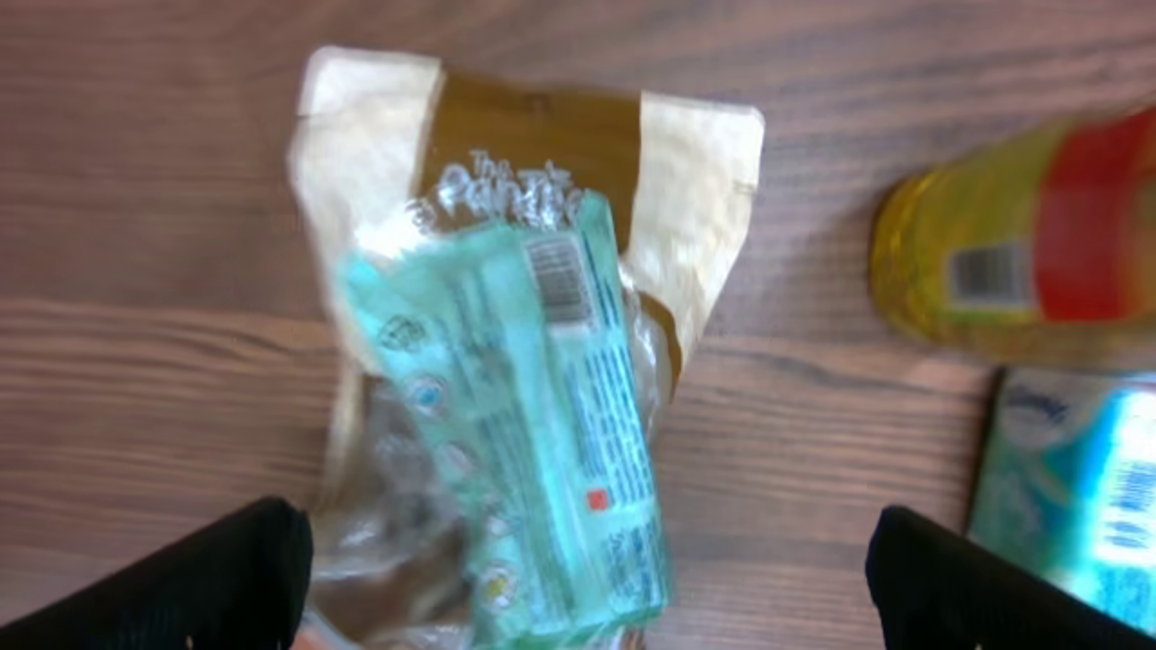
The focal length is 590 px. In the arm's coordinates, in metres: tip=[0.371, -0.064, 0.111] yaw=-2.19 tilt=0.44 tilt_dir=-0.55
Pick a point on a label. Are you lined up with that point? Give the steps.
Label: at (492, 313)
Where the gripper would land: (583, 451)
Offset right in the image: about -0.025 m
Offset up in the image: about 0.036 m
Image right, in the arm's axes = (cos(yaw), sin(yaw)) = (cos(-2.19), sin(-2.19)) = (-0.580, -0.814)
Image up, in the arm's axes = (-sin(yaw), cos(yaw)) = (0.814, -0.580)
Move = offset right * image right + offset up * image up = -0.025 * (-0.580, -0.814) + 0.036 * (0.814, -0.580) = (0.044, -0.001) m
Target = tip + move = (0.371, -0.064) + (0.044, -0.001) = (0.415, -0.065) m
Length of the move = sqrt(0.044^2 + (-0.001)^2) = 0.044 m
Lined up (within 0.02 m)? 0.044 >= 0.02, so no
